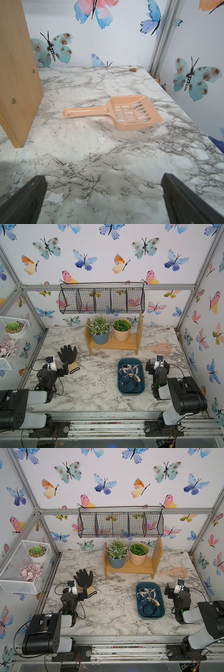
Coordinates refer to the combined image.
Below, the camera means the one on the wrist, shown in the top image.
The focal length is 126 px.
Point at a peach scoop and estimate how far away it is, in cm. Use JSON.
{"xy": [131, 112], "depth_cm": 28.0}
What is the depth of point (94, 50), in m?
0.454
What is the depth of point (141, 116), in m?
0.268
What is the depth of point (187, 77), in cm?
36.9
